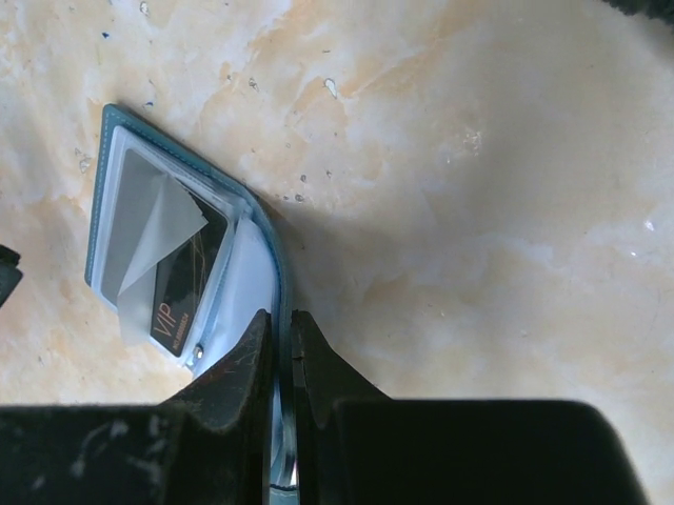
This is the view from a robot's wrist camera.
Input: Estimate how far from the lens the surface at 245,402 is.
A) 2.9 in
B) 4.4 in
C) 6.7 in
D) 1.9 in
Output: A
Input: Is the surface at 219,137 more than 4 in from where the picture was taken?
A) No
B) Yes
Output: B
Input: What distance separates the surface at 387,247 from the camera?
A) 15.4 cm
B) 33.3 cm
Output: A
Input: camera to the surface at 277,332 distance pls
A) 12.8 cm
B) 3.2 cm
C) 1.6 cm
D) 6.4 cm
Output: A
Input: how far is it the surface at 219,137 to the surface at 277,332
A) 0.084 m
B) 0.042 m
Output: A
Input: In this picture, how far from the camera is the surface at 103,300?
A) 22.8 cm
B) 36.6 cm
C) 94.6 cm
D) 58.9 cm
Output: A
